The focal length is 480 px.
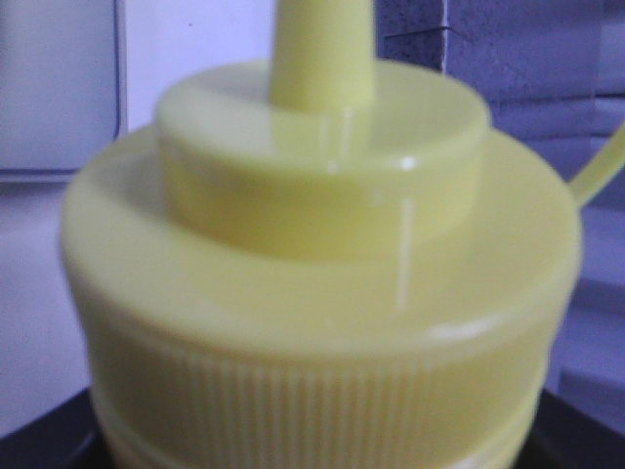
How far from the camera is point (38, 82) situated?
15.6cm

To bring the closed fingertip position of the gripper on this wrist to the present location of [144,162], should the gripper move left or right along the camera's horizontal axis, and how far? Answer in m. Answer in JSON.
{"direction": "left", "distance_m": 0.029}

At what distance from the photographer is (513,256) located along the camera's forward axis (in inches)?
2.70

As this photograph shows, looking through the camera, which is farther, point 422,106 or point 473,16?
point 473,16

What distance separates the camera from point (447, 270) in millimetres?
64

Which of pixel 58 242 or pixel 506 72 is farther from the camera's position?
pixel 506 72

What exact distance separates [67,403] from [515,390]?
0.064 meters

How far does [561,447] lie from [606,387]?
2.957 ft

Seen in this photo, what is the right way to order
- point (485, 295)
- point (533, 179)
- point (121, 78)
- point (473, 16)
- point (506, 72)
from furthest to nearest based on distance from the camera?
point (506, 72)
point (473, 16)
point (121, 78)
point (533, 179)
point (485, 295)

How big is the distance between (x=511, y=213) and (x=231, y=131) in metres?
0.045

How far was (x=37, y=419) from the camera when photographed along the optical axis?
69 mm

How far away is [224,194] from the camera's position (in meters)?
0.062

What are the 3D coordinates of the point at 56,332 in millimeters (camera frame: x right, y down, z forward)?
(-108, 47, 206)

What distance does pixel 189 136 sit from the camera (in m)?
0.065

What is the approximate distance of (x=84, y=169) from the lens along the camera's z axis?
0.077 metres

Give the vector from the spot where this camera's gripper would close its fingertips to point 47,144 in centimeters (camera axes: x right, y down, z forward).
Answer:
(-8.9, -5.8, 4.3)

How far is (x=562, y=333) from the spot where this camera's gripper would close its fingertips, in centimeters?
84.2

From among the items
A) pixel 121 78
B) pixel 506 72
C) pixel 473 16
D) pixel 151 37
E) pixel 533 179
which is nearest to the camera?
pixel 533 179

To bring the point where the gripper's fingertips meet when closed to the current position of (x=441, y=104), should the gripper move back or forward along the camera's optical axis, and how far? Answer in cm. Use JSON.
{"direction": "forward", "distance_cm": 4.8}

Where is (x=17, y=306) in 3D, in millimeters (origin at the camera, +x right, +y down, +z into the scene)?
(-116, 33, 192)

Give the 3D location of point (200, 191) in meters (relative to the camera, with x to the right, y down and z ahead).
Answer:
(-0.014, -0.004, 0.064)

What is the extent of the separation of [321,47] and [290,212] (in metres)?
0.024

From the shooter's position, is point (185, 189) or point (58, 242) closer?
point (185, 189)

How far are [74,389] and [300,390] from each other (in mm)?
200

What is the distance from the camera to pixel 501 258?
0.068 metres

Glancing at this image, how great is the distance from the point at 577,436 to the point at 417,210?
0.038m

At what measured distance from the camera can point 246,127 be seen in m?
0.066
